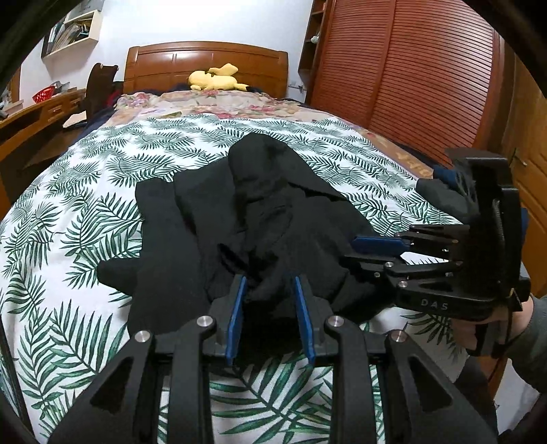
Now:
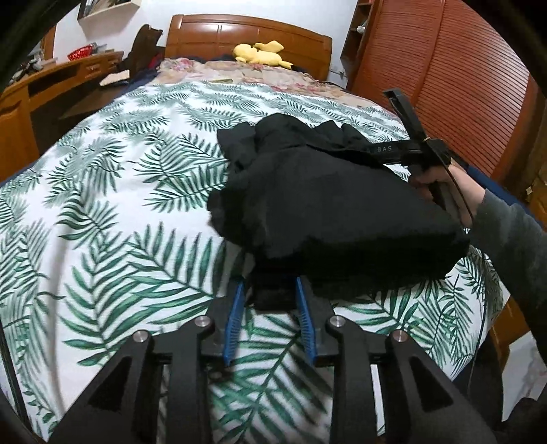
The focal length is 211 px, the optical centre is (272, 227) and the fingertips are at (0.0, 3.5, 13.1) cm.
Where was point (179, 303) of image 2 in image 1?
[76, 375]
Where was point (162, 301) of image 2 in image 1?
[67, 371]
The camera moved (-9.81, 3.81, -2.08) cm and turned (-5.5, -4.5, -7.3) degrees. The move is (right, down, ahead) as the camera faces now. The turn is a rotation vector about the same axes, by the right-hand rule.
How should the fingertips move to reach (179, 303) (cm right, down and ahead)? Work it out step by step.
In image 1: (76, 375)
Lens distortion: too large to triangulate
Estimated depth ≈ 11.5 cm
Right of the camera ≈ -5.7 cm
Down from the camera ≈ 4.7 cm
From the fingertips = (right, down, depth) - fingertips = (-5.7, 4.7, 11.5) - (0.0, 3.5, 13.1) = (-5.7, 1.2, -1.6) cm
Between the fingers? no
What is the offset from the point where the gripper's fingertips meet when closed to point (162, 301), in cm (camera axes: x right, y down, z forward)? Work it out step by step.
In image 1: (67, 371)
Lens distortion: too large to triangulate
Estimated depth ≈ 11.3 cm
Right of the camera ≈ -6.8 cm
Down from the camera ≈ 4.6 cm
From the fingertips = (right, down, depth) - fingertips = (-6.8, 4.6, 11.3) - (0.0, 3.5, 13.1) = (-6.8, 1.1, -1.8) cm
Between the fingers? no
